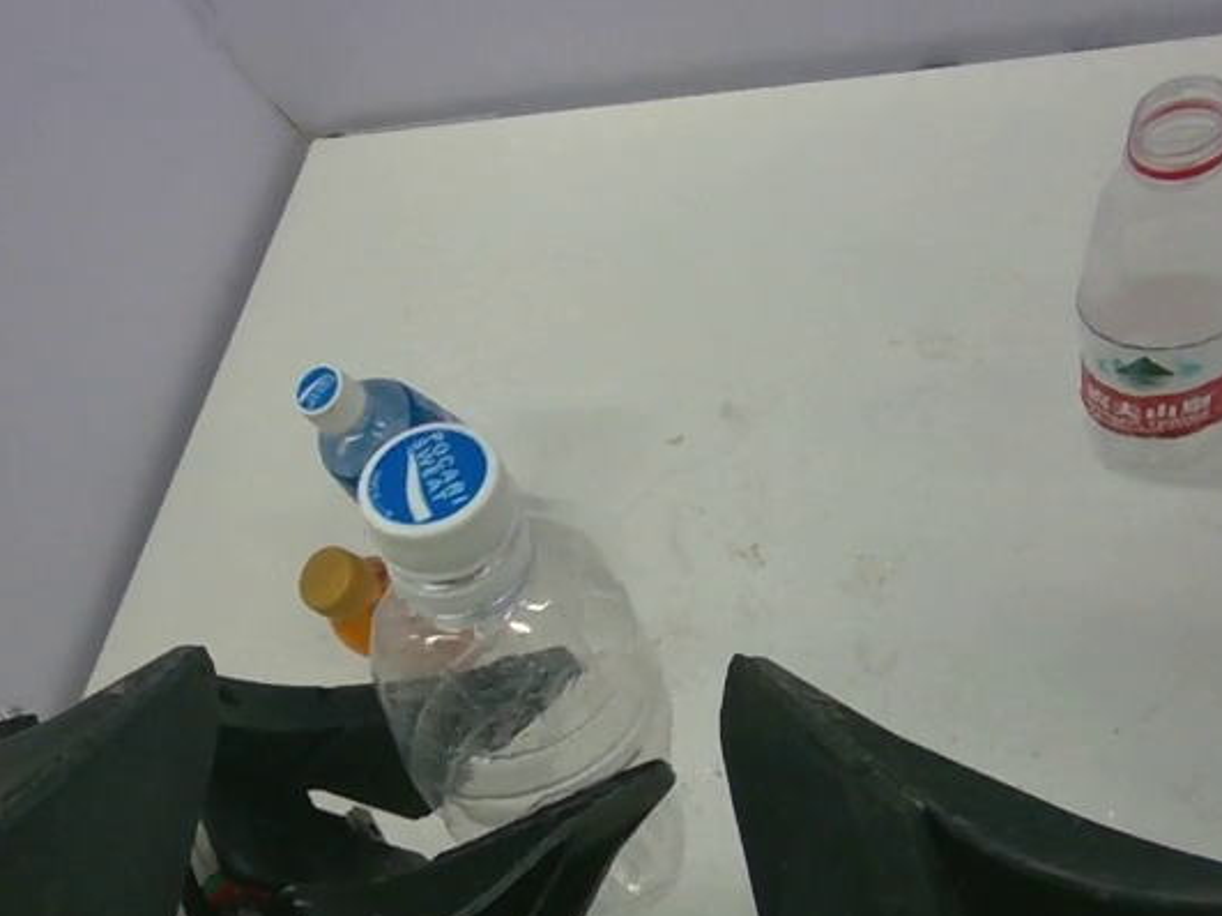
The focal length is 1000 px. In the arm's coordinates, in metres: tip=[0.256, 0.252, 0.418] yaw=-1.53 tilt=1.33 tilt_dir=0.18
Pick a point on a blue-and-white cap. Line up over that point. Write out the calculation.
Blue-and-white cap: pixel (433, 486)
Going straight down, the gripper lands at: (893, 891)
Offset right in the picture: about -0.020 m
Offset up in the picture: about 0.046 m
Picture right, in the arm's axes = (cos(yaw), sin(yaw)) = (cos(-1.53), sin(-1.53)) = (0.041, -0.999)
Picture up, in the arm's axes = (-sin(yaw), cos(yaw)) = (0.999, 0.041)
Move = offset right * picture right + offset up * picture up = -0.020 * (0.041, -0.999) + 0.046 * (0.999, 0.041) = (0.045, 0.022) m
Target = tip + move = (0.256, 0.252) + (0.045, 0.022) = (0.301, 0.274) m
Length of the move = sqrt(0.045^2 + 0.022^2) = 0.050 m
Lined up before moving (within 0.02 m)? 0.050 >= 0.02, so no
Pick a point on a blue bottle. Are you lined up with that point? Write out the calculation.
Blue bottle: pixel (367, 410)
Going straight down, the gripper lands at: (893, 891)
Offset right in the picture: about -0.198 m
Offset up in the picture: about 0.232 m
Picture right, in the arm's axes = (cos(yaw), sin(yaw)) = (cos(-1.53), sin(-1.53)) = (0.041, -0.999)
Picture up, in the arm's axes = (-sin(yaw), cos(yaw)) = (0.999, 0.041)
Move = offset right * picture right + offset up * picture up = -0.198 * (0.041, -0.999) + 0.232 * (0.999, 0.041) = (0.224, 0.207) m
Target = tip + move = (0.256, 0.252) + (0.224, 0.207) = (0.480, 0.459) m
Length of the move = sqrt(0.224^2 + 0.207^2) = 0.305 m
Lined up (within 0.02 m)? 0.305 >= 0.02, so no
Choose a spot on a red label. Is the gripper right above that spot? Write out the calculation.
Red label: pixel (1172, 415)
Going straight down, the gripper lands at: (893, 891)
Offset right in the picture: about 0.158 m
Offset up in the picture: about 0.187 m
Picture right, in the arm's axes = (cos(yaw), sin(yaw)) = (cos(-1.53), sin(-1.53)) = (0.041, -0.999)
Picture up, in the arm's axes = (-sin(yaw), cos(yaw)) = (0.999, 0.041)
Move = offset right * picture right + offset up * picture up = 0.158 * (0.041, -0.999) + 0.187 * (0.999, 0.041) = (0.193, -0.150) m
Target = tip + move = (0.256, 0.252) + (0.193, -0.150) = (0.449, 0.102) m
Length of the move = sqrt(0.193^2 + (-0.150)^2) = 0.244 m
Lined up (within 0.02 m)? 0.244 >= 0.02, so no
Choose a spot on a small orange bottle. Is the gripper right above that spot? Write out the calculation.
Small orange bottle: pixel (346, 578)
Going straight down, the gripper lands at: (893, 891)
Offset right in the picture: about -0.253 m
Offset up in the picture: about 0.172 m
Picture right, in the arm's axes = (cos(yaw), sin(yaw)) = (cos(-1.53), sin(-1.53)) = (0.041, -0.999)
Picture up, in the arm's axes = (-sin(yaw), cos(yaw)) = (0.999, 0.041)
Move = offset right * picture right + offset up * picture up = -0.253 * (0.041, -0.999) + 0.172 * (0.999, 0.041) = (0.161, 0.260) m
Target = tip + move = (0.256, 0.252) + (0.161, 0.260) = (0.417, 0.512) m
Length of the move = sqrt(0.161^2 + 0.260^2) = 0.306 m
Lined up (within 0.02 m)? 0.306 >= 0.02, so no
